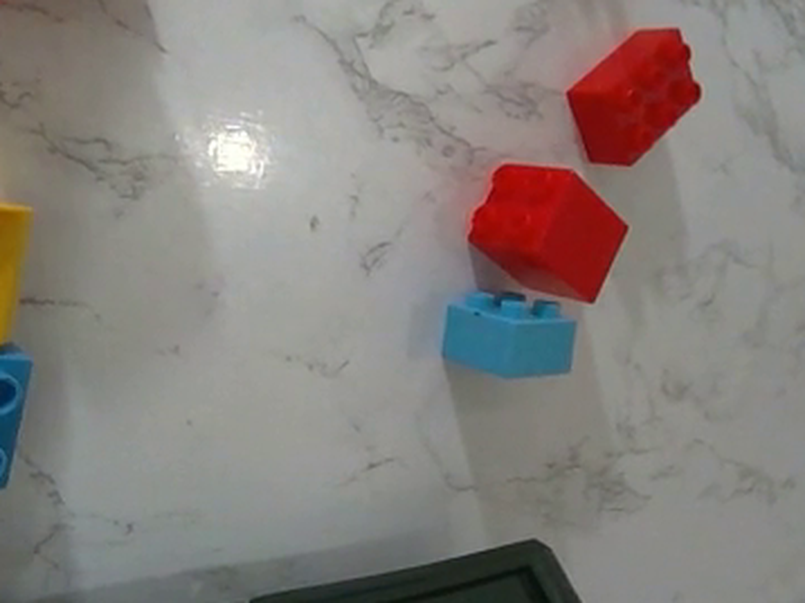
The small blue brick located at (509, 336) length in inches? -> around 1.7 inches
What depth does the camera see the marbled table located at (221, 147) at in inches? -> around 9.7 inches
